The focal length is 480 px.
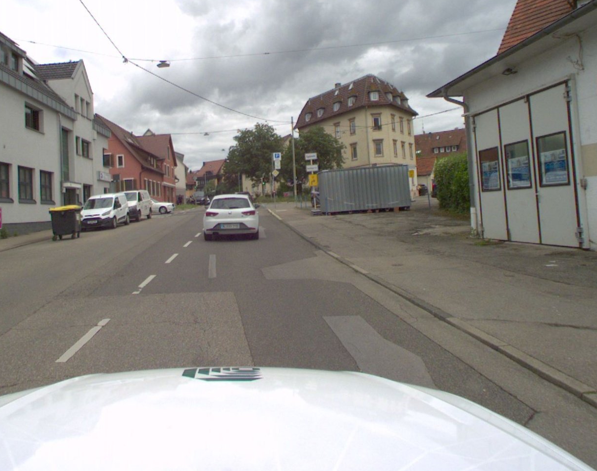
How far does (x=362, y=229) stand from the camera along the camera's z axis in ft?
54.8

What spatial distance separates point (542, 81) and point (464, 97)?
311 centimetres

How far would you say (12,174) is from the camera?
1987 centimetres

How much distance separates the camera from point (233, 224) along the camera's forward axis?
46.1 feet

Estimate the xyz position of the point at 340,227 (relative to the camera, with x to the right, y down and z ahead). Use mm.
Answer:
(1344, -348, 17680)

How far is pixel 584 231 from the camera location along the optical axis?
1006 centimetres

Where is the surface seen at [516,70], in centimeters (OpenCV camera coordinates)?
(484, -377, 1161)

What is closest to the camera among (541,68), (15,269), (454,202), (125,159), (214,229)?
(15,269)

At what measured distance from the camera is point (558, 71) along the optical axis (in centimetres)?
1038

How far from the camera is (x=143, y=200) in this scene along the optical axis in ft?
95.2

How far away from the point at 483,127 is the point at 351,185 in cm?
1107

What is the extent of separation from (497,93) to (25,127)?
2021 cm

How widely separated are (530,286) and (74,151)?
27.2 m

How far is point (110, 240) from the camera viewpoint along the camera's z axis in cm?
1589

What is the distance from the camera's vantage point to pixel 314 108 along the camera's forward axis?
71.9 metres

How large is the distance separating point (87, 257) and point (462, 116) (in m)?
10.5

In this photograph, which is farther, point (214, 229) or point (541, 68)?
point (214, 229)

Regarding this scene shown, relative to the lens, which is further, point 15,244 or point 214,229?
point 15,244

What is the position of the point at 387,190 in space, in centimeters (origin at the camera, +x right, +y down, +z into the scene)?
(407, -223, 2405)

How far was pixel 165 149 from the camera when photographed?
187ft

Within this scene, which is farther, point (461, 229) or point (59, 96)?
point (59, 96)

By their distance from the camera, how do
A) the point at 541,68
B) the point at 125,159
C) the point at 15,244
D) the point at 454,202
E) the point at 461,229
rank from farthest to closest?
the point at 125,159 > the point at 454,202 > the point at 15,244 > the point at 461,229 > the point at 541,68

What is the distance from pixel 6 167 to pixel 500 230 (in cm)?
1977
